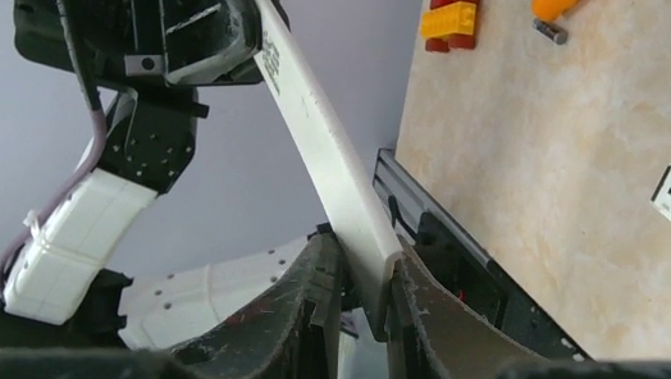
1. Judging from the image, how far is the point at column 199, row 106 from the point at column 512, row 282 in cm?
31.0 centimetres
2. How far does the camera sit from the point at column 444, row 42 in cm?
62.9 centimetres
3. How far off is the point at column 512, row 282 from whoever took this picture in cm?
49.4 centimetres
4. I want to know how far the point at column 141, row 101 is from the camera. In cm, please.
36.0 centimetres
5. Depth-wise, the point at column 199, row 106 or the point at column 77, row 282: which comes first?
the point at column 199, row 106
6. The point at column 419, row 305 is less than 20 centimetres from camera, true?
yes
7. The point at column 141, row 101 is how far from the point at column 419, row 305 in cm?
31.0 centimetres
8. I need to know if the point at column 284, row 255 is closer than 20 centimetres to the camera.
no
